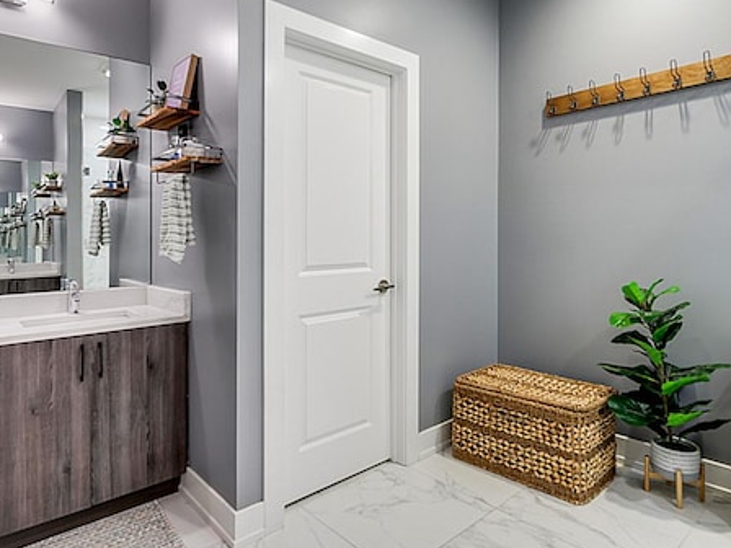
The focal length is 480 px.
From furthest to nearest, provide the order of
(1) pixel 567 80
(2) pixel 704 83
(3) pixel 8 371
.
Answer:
(1) pixel 567 80
(2) pixel 704 83
(3) pixel 8 371

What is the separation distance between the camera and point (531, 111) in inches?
115

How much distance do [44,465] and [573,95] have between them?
10.2 feet

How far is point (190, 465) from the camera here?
237 centimetres

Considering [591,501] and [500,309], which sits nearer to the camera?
[591,501]

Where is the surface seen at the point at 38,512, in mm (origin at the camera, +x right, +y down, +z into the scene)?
(-1284, 930, 1979)

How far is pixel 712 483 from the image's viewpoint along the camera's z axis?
7.72 feet

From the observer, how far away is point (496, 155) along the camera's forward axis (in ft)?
10.2

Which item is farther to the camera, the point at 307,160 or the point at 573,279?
the point at 573,279

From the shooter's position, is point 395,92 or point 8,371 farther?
point 395,92

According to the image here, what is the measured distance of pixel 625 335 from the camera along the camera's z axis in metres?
2.35

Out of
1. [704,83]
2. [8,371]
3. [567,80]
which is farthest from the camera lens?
[567,80]

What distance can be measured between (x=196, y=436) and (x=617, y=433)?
86.0 inches

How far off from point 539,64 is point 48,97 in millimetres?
2763

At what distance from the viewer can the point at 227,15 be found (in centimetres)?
193

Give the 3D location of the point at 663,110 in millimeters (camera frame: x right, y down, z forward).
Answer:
(1515, -839, 2394)

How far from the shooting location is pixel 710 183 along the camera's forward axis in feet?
7.46

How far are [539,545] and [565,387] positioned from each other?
0.85 metres

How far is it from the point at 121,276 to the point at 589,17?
3.01 metres

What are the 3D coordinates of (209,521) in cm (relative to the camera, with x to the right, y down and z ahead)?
(-67, 105, 216)

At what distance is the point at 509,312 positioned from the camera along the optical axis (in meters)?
3.12

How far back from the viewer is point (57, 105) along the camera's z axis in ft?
8.14

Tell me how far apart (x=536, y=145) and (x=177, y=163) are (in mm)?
2074
